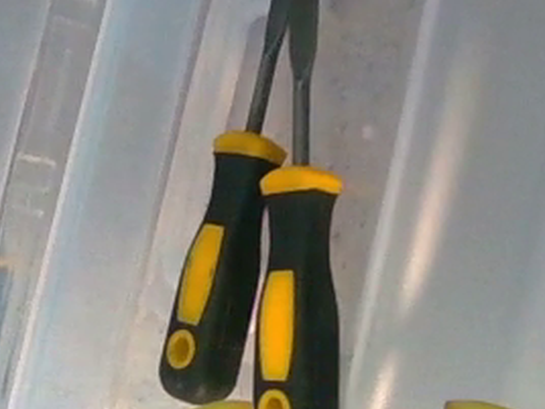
**What's the camera's distance to the case near (49,57) (cm)? Digits only.**
19.8

**Checking: how far is the surface at (515,391) from my camera right now (cm)? Digits only.**
21.9

**Range to the surface at (68,7) (cm)? Digits only.**
19.6

**depth from camera for the surface at (31,222)
I need it in cm. Digits only.**
19.7

**For this image, determine the depth of the surface at (358,49). I need it in cm. Digits only.**
17.4

**As seen in the photo, which lies farther from the camera: the surface at (37,204) or the surface at (401,239)?**
surface at (37,204)

**Where along the depth axis is the surface at (444,86), counting from the camera (cm)? Digits only.**
16.4

**Distance between the surface at (444,86) and the case near (49,57) please
I need it in cm. Digits only.**
9.7

